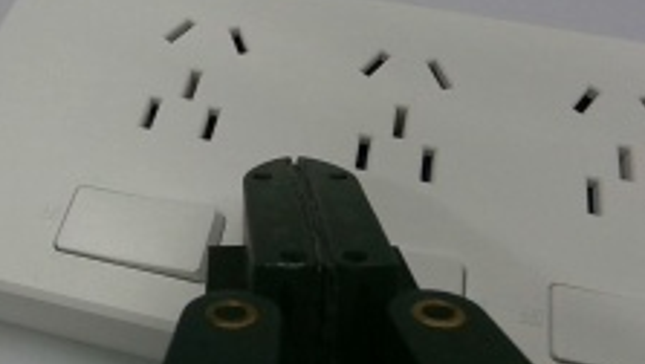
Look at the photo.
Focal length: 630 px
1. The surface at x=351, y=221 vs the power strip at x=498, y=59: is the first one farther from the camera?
No
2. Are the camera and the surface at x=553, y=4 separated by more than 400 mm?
No
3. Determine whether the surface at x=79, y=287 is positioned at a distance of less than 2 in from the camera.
No
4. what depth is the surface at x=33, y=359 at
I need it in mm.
The camera is 121 mm from the surface at x=33, y=359.
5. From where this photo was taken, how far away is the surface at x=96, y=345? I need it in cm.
Maybe 12.2 cm.
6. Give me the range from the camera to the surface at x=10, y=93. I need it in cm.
It's about 12.5 cm away.
